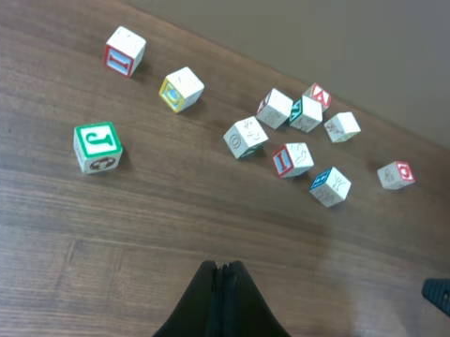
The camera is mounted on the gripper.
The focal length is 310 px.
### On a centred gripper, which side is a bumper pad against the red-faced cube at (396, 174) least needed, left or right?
left

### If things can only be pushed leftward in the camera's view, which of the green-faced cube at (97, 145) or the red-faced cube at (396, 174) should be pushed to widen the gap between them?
the green-faced cube

